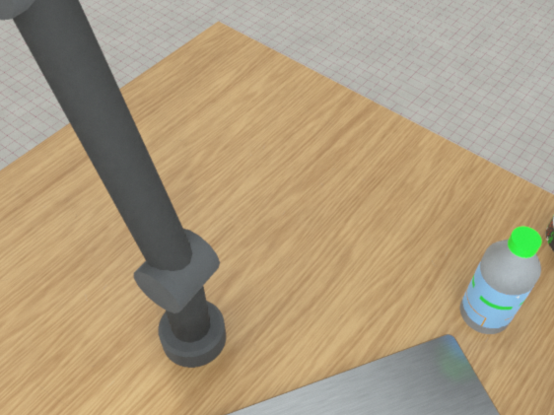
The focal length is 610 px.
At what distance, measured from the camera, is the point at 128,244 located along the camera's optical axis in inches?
30.45

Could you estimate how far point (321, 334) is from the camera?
2.274 feet

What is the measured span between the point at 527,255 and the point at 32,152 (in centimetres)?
66.5

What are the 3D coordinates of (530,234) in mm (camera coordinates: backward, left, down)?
(-597, -255, 27)

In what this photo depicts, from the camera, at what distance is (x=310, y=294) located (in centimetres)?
72.7

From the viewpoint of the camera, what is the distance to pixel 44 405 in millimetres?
644

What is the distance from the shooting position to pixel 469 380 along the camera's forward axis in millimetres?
644

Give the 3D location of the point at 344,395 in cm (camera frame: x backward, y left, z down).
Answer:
(-63.5, -7.2, 20.0)

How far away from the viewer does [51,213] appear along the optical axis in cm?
80.5

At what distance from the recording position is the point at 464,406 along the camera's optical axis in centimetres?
62.6

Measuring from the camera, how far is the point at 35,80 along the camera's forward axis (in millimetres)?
2005

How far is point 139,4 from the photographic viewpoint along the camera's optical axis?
226.8 cm

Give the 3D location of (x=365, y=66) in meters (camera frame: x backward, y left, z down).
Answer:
(-2.059, -0.298, -0.472)
